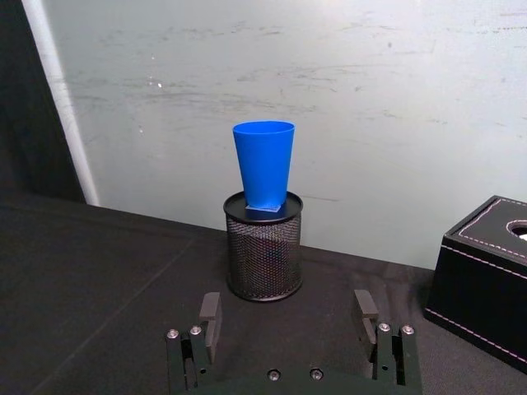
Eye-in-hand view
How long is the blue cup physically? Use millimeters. Around 96 mm.
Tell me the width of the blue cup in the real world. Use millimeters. Around 50 mm.
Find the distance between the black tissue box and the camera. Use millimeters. Around 270 mm.
